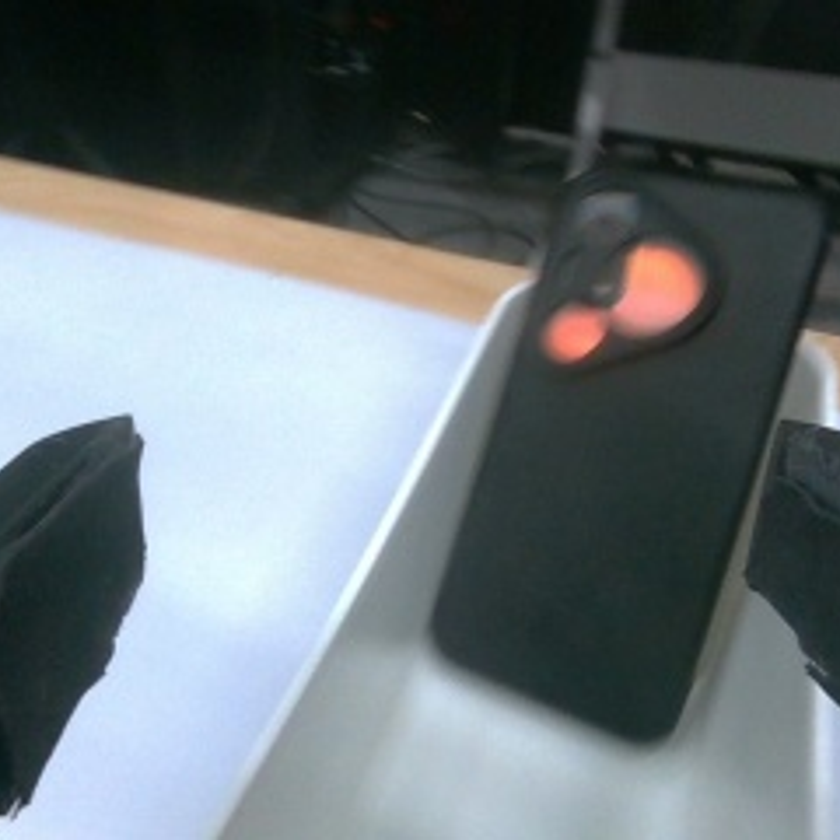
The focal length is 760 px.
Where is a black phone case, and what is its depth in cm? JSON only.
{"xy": [603, 509], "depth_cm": 21.4}
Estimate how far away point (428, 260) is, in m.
0.481
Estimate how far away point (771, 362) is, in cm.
20.1
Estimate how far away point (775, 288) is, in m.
0.202
